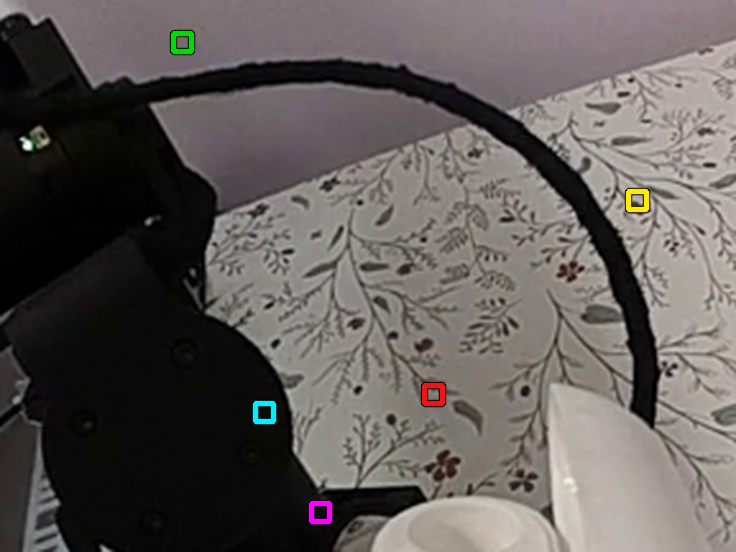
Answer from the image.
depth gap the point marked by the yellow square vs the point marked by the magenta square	30.1 cm
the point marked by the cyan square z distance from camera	19.2 cm
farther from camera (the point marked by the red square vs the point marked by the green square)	The point marked by the green square
